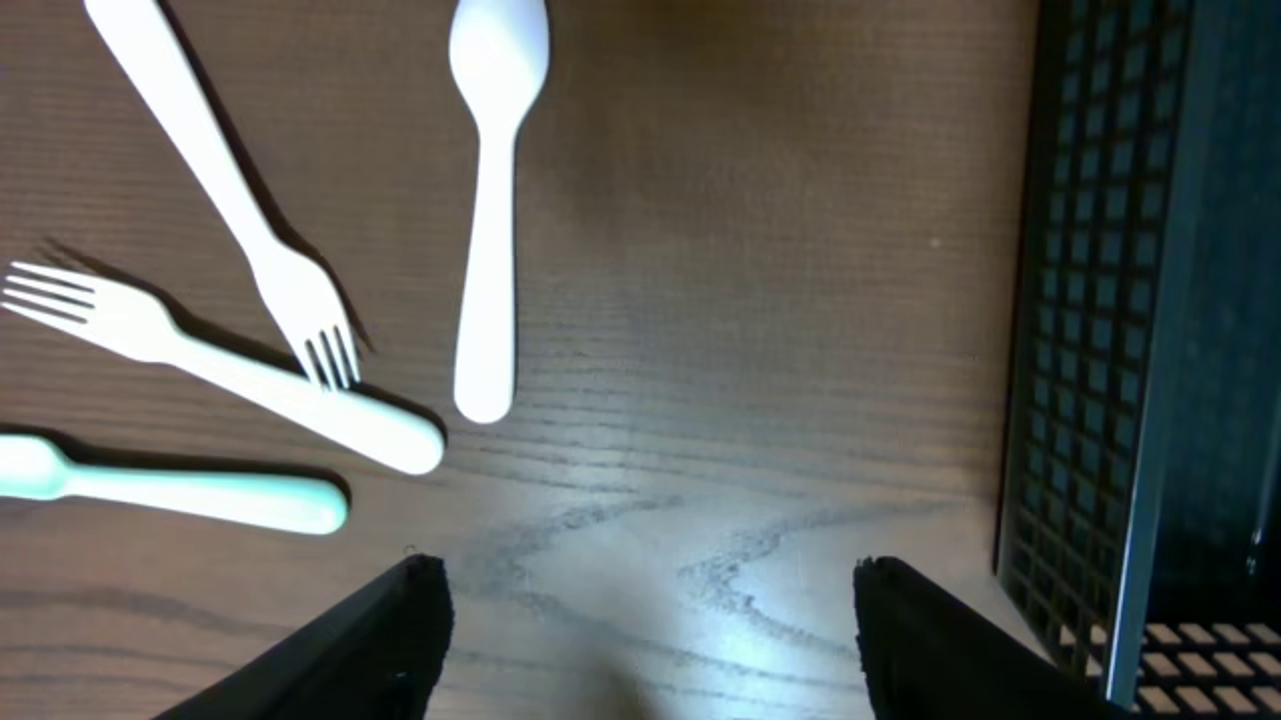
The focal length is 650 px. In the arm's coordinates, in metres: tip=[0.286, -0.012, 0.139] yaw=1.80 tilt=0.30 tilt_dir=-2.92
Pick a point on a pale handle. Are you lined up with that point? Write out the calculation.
Pale handle: at (487, 321)
Where the gripper would land: (642, 386)
Offset right in the image: about -0.057 m
Offset up in the image: about 0.025 m
Image right, in the arm's axes = (cos(yaw), sin(yaw)) = (cos(1.80), sin(1.80)) = (-0.227, 0.974)
Image up, in the arm's axes = (-sin(yaw), cos(yaw)) = (-0.974, -0.227)
Move = offset right * image right + offset up * image up = -0.057 * (-0.227, 0.974) + 0.025 * (-0.974, -0.227) = (-0.011, -0.061) m
Target = tip + move = (0.286, -0.012) + (-0.011, -0.061) = (0.275, -0.073) m
Length of the move = sqrt((-0.011)^2 + (-0.061)^2) = 0.062 m
Lined up (within 0.02 m)? 0.062 >= 0.02, so no
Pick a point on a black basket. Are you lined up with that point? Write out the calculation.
Black basket: at (1141, 503)
Where the gripper would land: (642, 386)
Offset right in the image: about 0.127 m
Offset up in the image: about -0.013 m
Image right, in the arm's axes = (cos(yaw), sin(yaw)) = (cos(1.80), sin(1.80)) = (-0.227, 0.974)
Image up, in the arm's axes = (-sin(yaw), cos(yaw)) = (-0.974, -0.227)
Move = offset right * image right + offset up * image up = 0.127 * (-0.227, 0.974) + (-0.013) * (-0.974, -0.227) = (-0.016, 0.127) m
Target = tip + move = (0.286, -0.012) + (-0.016, 0.127) = (0.270, 0.115) m
Length of the move = sqrt((-0.016)^2 + 0.127^2) = 0.128 m
Lined up (within 0.02 m)? 0.128 >= 0.02, so no
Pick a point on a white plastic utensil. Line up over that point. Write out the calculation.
White plastic utensil: at (501, 57)
Where the gripper would land: (642, 386)
Offset right in the image: about -0.047 m
Offset up in the image: about 0.114 m
Image right, in the arm's axes = (cos(yaw), sin(yaw)) = (cos(1.80), sin(1.80)) = (-0.227, 0.974)
Image up, in the arm's axes = (-sin(yaw), cos(yaw)) = (-0.974, -0.227)
Move = offset right * image right + offset up * image up = -0.047 * (-0.227, 0.974) + 0.114 * (-0.974, -0.227) = (-0.100, -0.072) m
Target = tip + move = (0.286, -0.012) + (-0.100, -0.072) = (0.186, -0.084) m
Length of the move = sqrt((-0.100)^2 + (-0.072)^2) = 0.123 m
Already lined up (within 0.02 m)? 0.123 >= 0.02, so no
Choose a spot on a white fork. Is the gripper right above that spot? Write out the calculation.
White fork: at (295, 287)
Where the gripper would land: (642, 386)
Offset right in the image: about -0.125 m
Offset up in the image: about 0.036 m
Image right, in the arm's axes = (cos(yaw), sin(yaw)) = (cos(1.80), sin(1.80)) = (-0.227, 0.974)
Image up, in the arm's axes = (-sin(yaw), cos(yaw)) = (-0.974, -0.227)
Move = offset right * image right + offset up * image up = -0.125 * (-0.227, 0.974) + 0.036 * (-0.974, -0.227) = (-0.007, -0.130) m
Target = tip + move = (0.286, -0.012) + (-0.007, -0.130) = (0.279, -0.142) m
Length of the move = sqrt((-0.007)^2 + (-0.130)^2) = 0.130 m
Lined up (within 0.02 m)? 0.130 >= 0.02, so no
